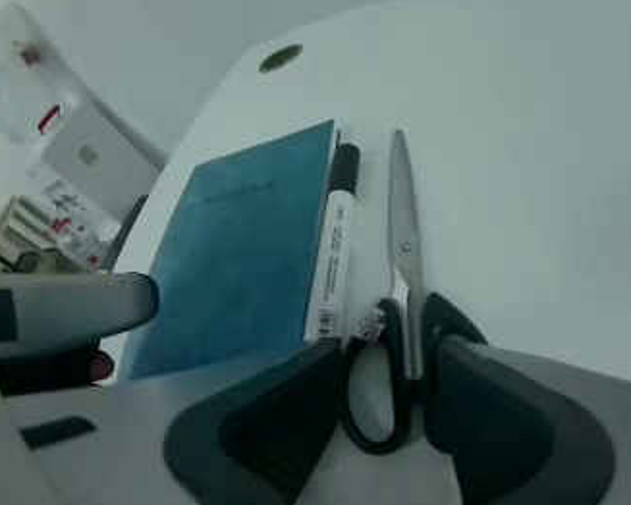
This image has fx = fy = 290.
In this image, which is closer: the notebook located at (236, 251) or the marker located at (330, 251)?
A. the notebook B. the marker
B
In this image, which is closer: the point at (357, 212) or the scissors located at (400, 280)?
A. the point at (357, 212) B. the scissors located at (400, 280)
B
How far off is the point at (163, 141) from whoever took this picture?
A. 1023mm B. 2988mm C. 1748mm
A
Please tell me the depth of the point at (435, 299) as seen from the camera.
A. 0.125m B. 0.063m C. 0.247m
A
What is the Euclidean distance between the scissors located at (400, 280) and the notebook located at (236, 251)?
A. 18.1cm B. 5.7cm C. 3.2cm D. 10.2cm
D
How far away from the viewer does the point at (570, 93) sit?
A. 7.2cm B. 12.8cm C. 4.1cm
B
